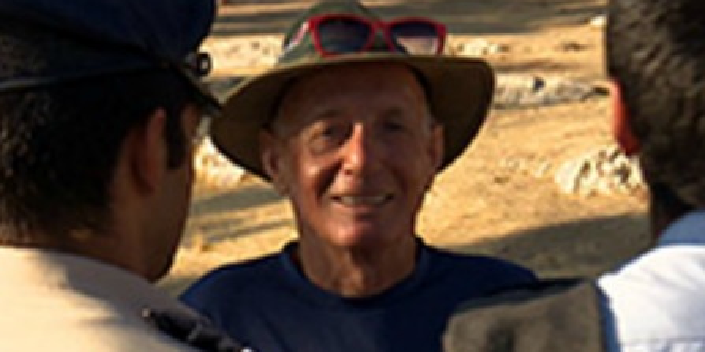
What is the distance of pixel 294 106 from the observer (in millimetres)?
2333

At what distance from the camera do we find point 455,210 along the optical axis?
8.07m

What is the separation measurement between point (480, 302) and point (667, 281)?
24 cm

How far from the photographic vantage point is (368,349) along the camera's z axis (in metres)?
2.02

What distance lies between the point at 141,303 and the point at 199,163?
9322 mm

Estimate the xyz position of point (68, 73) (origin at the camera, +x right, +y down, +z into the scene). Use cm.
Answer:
(-36, -13, 130)

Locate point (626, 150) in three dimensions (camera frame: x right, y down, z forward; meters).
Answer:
(0.35, -0.03, 1.29)

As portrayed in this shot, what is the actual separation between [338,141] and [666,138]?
114 cm

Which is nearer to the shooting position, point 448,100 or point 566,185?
point 448,100

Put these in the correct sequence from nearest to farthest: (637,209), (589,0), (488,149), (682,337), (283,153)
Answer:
(682,337), (283,153), (637,209), (488,149), (589,0)

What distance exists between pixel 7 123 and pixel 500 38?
1565 cm

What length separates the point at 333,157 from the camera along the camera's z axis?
2.26 meters

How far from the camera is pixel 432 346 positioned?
204cm

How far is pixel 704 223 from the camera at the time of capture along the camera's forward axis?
3.88 ft

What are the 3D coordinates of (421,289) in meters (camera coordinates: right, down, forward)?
(0.15, 0.24, 2.19)

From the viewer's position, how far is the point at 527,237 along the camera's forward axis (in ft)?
23.8

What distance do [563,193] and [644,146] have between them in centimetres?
691

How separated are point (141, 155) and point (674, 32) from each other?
2.32ft

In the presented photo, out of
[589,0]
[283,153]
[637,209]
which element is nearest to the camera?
[283,153]

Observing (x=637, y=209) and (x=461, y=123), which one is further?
(x=637, y=209)

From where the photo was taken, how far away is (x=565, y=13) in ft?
64.7

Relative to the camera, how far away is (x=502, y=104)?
1112 centimetres

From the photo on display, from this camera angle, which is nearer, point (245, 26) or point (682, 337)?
point (682, 337)
